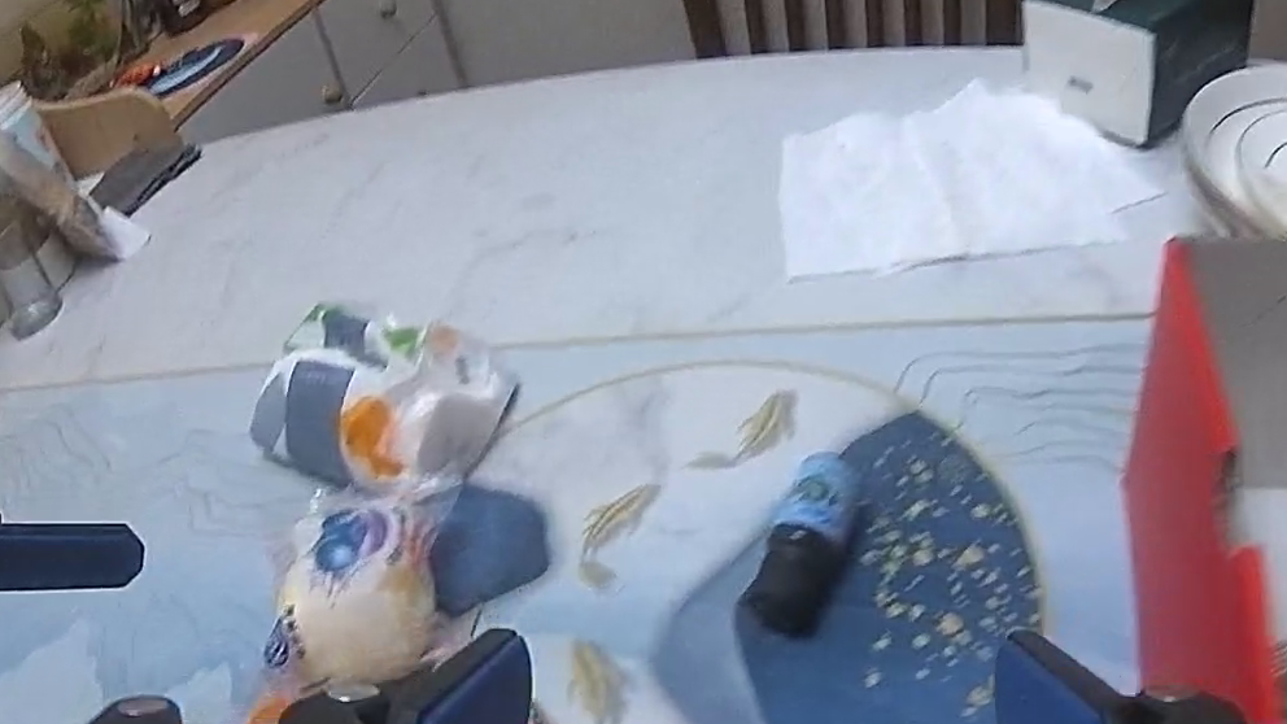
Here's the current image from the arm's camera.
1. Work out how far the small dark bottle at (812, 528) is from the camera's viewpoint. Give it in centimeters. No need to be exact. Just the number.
31
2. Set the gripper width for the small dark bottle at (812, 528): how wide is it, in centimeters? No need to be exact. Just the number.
3
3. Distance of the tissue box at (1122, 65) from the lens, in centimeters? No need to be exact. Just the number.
47
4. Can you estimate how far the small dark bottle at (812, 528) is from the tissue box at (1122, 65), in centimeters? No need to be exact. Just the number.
33
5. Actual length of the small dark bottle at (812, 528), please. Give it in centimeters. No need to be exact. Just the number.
6
